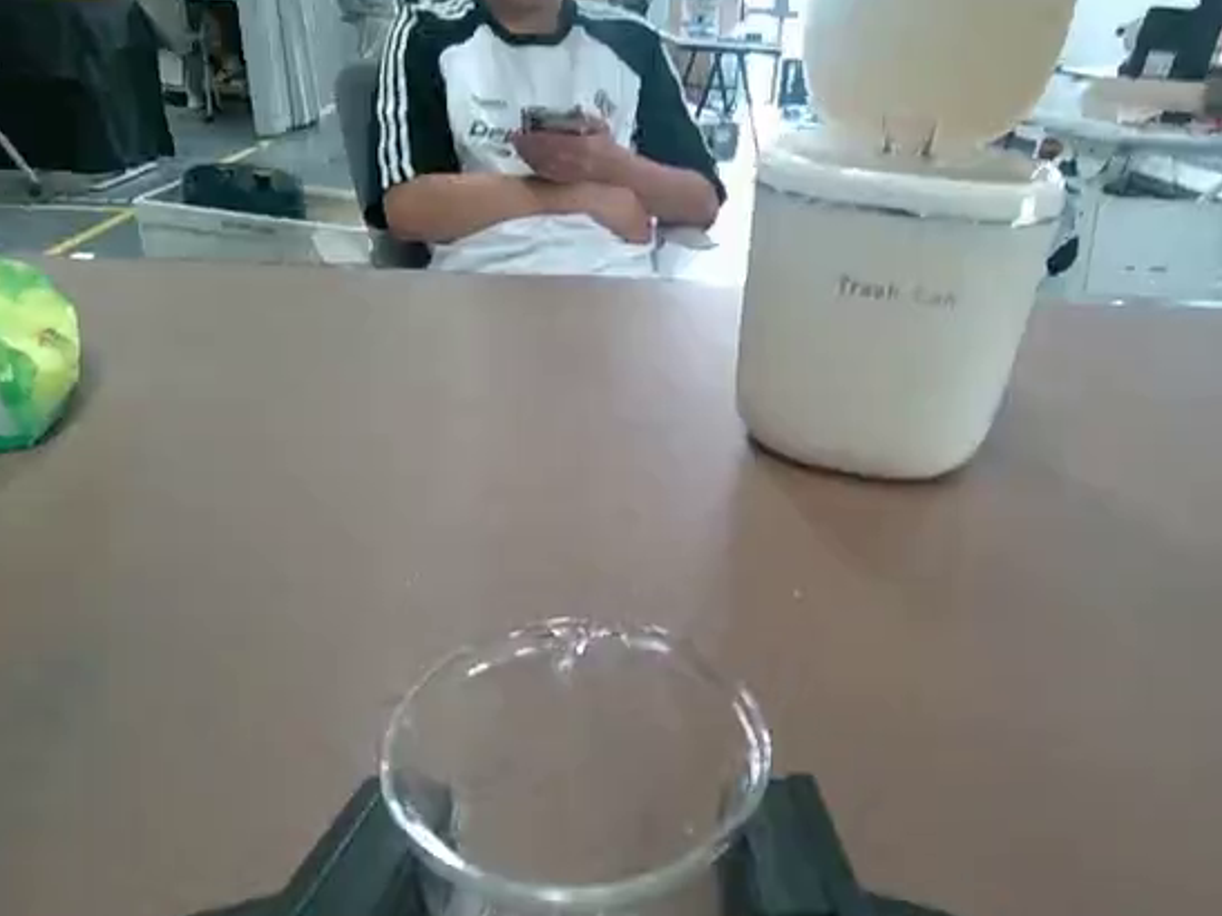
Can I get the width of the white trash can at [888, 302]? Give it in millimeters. around 121 mm
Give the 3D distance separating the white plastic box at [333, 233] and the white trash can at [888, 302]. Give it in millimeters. around 1129 mm
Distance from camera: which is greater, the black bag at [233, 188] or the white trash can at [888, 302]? the black bag
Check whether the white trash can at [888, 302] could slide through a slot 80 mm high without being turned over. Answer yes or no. no
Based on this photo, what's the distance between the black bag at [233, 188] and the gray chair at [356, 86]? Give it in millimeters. around 459 mm
